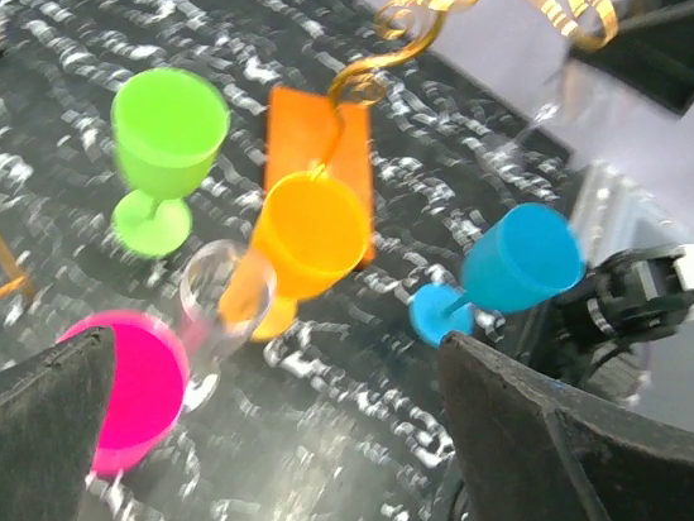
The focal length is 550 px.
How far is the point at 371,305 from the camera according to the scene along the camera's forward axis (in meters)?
0.590

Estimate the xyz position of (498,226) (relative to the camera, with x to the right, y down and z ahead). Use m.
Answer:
(0.126, -0.028, 0.481)

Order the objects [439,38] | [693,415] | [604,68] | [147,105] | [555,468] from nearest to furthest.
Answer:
[555,468], [604,68], [147,105], [693,415], [439,38]

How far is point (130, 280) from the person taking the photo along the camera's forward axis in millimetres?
496

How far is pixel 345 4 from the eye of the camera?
2.604ft

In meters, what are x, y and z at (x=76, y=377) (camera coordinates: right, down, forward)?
(-0.061, 0.027, 0.117)

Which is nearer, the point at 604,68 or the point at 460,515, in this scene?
the point at 604,68

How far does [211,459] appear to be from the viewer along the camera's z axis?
0.458 m

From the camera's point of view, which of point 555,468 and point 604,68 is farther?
point 604,68

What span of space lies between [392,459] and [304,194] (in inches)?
10.66

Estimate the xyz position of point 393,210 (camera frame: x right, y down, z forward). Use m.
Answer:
(0.053, -0.059, 0.660)

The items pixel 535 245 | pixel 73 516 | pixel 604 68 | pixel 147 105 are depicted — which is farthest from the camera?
pixel 535 245

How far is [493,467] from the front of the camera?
11.6 centimetres

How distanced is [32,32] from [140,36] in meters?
0.119

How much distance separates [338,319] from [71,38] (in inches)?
17.04

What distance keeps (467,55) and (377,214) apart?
31.7 cm

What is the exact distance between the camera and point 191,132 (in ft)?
1.422

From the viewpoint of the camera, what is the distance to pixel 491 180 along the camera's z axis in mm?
748

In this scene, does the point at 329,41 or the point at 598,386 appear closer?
the point at 598,386

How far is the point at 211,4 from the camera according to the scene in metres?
0.693

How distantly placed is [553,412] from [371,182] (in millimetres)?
585

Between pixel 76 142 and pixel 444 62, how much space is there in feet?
1.740

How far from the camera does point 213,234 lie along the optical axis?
552mm
